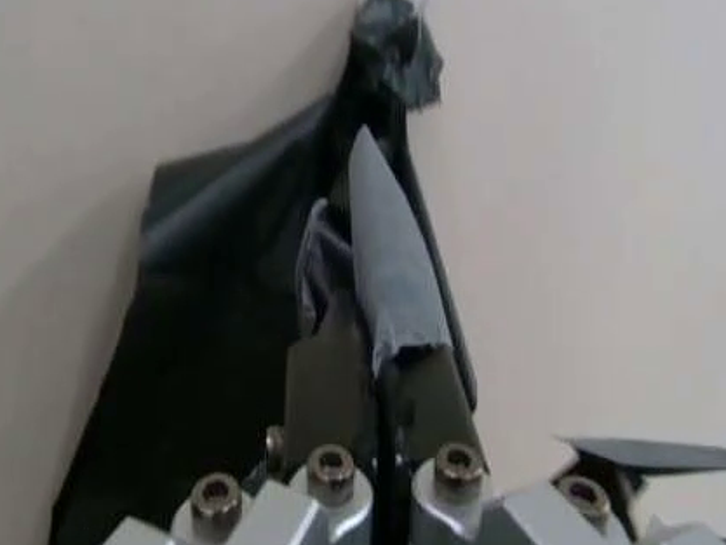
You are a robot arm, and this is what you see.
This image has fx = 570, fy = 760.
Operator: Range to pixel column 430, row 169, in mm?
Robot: 467 millimetres
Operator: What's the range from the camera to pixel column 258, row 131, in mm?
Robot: 383 millimetres
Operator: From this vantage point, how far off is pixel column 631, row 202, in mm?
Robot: 605 millimetres
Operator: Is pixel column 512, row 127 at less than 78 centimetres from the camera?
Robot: Yes
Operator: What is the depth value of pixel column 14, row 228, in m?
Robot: 0.318 metres
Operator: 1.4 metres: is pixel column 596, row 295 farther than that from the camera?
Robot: No
